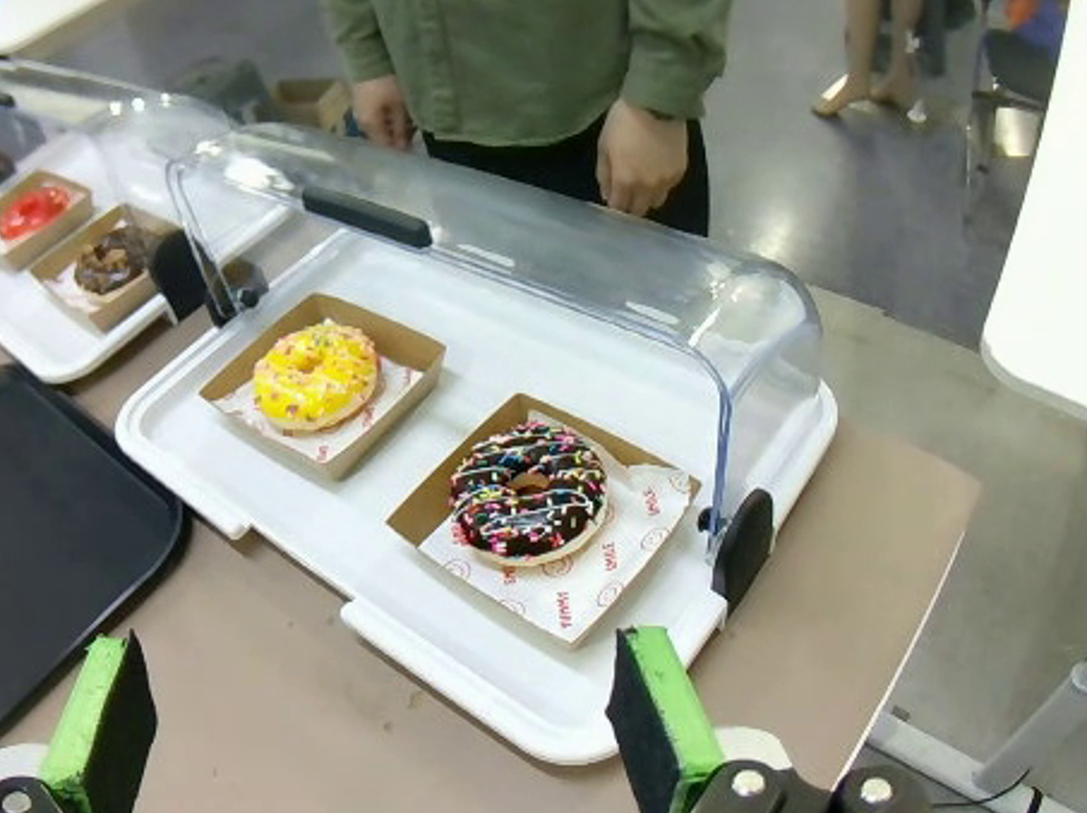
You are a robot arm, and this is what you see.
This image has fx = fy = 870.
Measured across, the yellow donut at (315, 377) comes to 9.1cm.
Out of the yellow donut at (315, 377) and the dark sprinkled donut at (526, 492), closest to the camera is the dark sprinkled donut.
For the dark sprinkled donut at (526, 492), the width is 9.2cm.
